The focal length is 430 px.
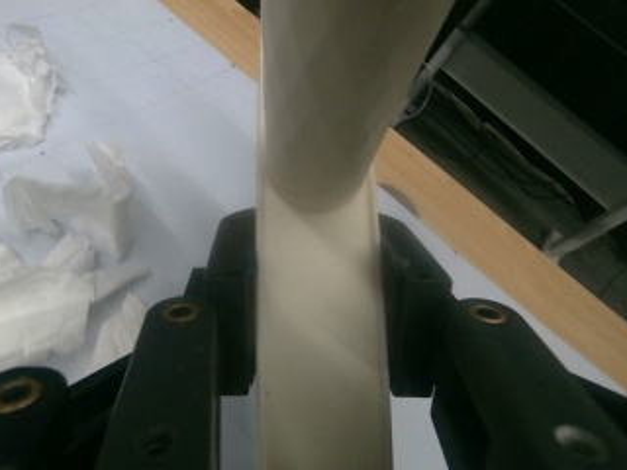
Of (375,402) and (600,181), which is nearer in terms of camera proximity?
(375,402)

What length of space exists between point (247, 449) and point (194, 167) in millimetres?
147

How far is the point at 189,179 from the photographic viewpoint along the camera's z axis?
229mm

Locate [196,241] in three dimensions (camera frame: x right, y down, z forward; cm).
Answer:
(-5.9, 0.3, 21.1)

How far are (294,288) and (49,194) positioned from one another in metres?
0.149

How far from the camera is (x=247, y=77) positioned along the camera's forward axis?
11.73 inches

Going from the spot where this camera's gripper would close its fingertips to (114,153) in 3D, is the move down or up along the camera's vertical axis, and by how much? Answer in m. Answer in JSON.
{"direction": "up", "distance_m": 0.050}

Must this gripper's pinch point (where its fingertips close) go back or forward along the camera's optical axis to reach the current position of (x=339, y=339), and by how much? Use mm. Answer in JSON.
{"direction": "back", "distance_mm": 27}

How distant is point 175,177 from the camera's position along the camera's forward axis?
226 millimetres

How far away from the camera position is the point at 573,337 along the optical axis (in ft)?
1.062

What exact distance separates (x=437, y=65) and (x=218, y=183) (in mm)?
1400

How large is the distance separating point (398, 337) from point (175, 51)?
10.60 inches

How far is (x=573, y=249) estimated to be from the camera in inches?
59.26

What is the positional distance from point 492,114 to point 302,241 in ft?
5.343

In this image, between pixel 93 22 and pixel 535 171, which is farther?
pixel 535 171

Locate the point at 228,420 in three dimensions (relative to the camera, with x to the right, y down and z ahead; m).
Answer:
(-0.035, 0.076, 0.172)

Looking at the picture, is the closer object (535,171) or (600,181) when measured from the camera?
(600,181)

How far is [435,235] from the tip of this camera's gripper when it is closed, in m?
0.199

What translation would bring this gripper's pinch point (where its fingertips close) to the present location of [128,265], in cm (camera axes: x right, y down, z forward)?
(-8.3, 0.7, 7.5)

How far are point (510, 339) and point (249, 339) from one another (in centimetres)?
4.5

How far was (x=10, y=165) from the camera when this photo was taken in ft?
0.615

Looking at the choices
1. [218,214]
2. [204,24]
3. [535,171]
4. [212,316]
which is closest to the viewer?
[212,316]

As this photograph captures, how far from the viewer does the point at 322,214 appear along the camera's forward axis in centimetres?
9.8

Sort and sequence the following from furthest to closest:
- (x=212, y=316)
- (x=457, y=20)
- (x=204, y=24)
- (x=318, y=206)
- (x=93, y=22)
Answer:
(x=457, y=20), (x=204, y=24), (x=93, y=22), (x=318, y=206), (x=212, y=316)

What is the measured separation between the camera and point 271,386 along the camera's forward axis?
8.1 centimetres

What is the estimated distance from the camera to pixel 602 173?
1421 mm

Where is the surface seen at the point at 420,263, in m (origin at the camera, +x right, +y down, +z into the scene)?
(0.021, 0.006, 0.085)
